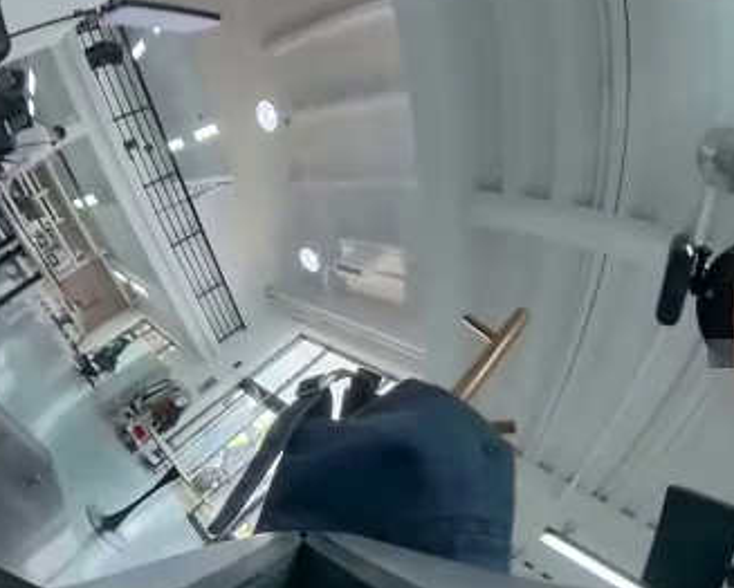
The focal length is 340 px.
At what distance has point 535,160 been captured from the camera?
1636 mm

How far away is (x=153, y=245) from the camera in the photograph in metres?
4.820

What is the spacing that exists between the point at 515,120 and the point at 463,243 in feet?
2.157

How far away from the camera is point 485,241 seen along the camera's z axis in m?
1.922

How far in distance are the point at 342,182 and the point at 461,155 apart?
4.017m

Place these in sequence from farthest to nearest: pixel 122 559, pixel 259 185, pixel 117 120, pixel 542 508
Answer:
pixel 259 185, pixel 117 120, pixel 542 508, pixel 122 559

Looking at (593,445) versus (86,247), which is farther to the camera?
(86,247)

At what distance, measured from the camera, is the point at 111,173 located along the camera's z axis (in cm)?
414.1

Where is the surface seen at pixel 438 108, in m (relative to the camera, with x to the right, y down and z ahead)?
(0.336, -0.829, 1.499)

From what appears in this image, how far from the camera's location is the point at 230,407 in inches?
200.09

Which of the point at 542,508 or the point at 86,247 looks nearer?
the point at 542,508

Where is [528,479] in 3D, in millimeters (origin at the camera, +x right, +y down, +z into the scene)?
(1350, 1401, 2398)

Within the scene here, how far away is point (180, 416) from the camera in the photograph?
15.600ft

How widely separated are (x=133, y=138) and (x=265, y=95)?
2.212 metres

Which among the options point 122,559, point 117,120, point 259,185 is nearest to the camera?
point 122,559

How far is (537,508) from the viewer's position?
2.377m

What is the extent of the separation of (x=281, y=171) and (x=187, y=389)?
4241mm

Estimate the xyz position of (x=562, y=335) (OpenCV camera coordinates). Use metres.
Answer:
(1.122, 0.201, 1.874)

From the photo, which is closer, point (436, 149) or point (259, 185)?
point (436, 149)

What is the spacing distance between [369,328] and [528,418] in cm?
360.3

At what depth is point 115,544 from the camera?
1483 mm

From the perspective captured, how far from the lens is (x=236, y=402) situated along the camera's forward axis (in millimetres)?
5170

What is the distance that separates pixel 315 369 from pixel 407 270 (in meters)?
2.411
